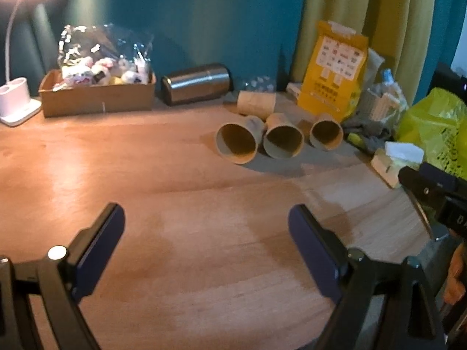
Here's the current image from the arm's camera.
In the real world, how wide is the tan paper cup at (237, 138)?
(A) 7.6 centimetres (B) 5.4 centimetres
A
Work out how far the desk lamp at (16, 105) is from the tan paper cup at (237, 138).
(A) 33.8 centimetres (B) 49.5 centimetres
B
